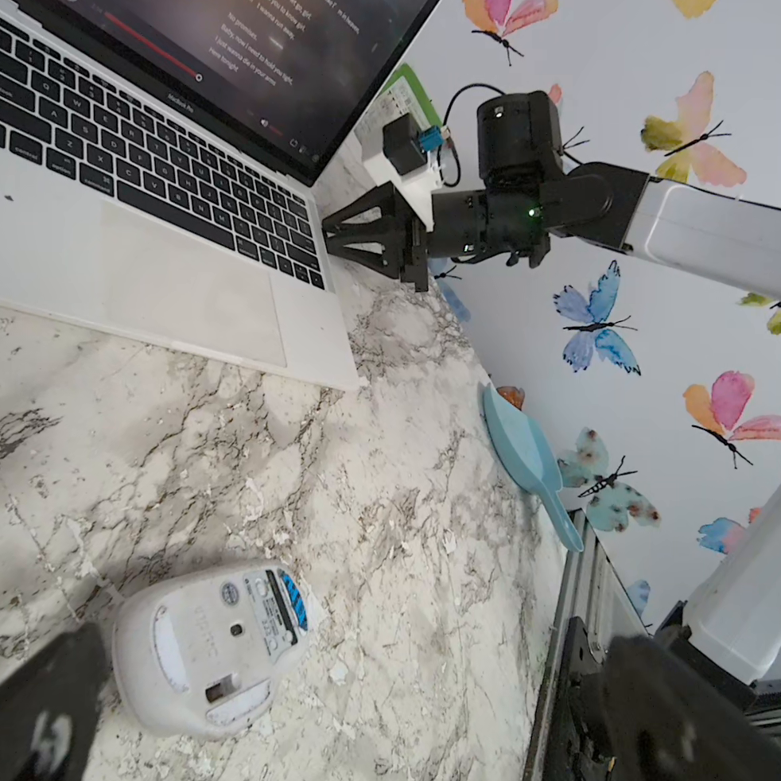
how far left right up down to get on the silver laptop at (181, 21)
Give it in m. Round it.
=> Move the gripper 0.12 metres left and 0.12 metres up.
What's the remaining forward stroke to the silver laptop? Give it in m. Round it.
=> That'd be 0.38 metres.
Tell me the along-axis distance from the gripper's tips to the white computer mouse. Give it in m. Round it.
=> Roughly 0.10 metres.
Is the white computer mouse further left than the gripper is?
=> yes
